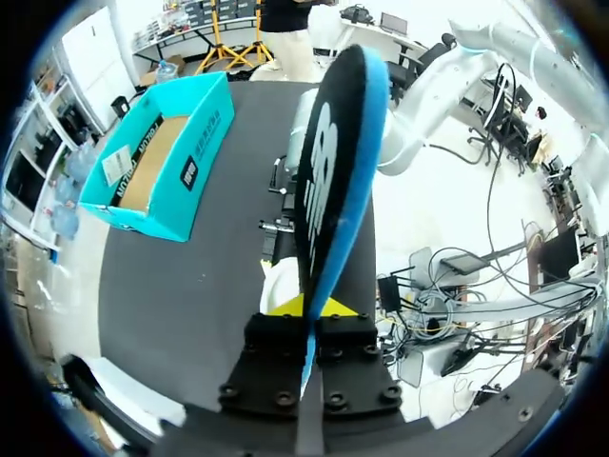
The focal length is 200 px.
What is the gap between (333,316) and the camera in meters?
0.09

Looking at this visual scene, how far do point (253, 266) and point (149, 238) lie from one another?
0.27m

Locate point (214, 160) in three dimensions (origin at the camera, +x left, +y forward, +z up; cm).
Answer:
(23.9, 45.1, 16.1)

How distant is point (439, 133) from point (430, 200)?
1073 millimetres

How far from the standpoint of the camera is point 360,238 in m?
0.42

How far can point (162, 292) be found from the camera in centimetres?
32.8

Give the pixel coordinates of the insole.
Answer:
(332, 162)

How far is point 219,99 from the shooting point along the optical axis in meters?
0.39

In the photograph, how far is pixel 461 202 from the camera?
1486 millimetres

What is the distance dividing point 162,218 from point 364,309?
0.41 m

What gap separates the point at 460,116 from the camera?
6.960ft

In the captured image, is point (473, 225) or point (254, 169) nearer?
point (254, 169)

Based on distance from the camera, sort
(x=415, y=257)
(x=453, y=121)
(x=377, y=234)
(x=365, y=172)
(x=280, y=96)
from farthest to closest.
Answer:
1. (x=453, y=121)
2. (x=377, y=234)
3. (x=415, y=257)
4. (x=280, y=96)
5. (x=365, y=172)

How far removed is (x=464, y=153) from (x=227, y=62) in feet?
11.34

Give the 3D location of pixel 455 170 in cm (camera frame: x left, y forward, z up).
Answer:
(-151.7, 162.2, 55.1)

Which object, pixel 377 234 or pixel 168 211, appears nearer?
pixel 168 211

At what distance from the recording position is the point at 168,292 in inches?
13.03

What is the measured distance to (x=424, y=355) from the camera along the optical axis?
27.52 inches
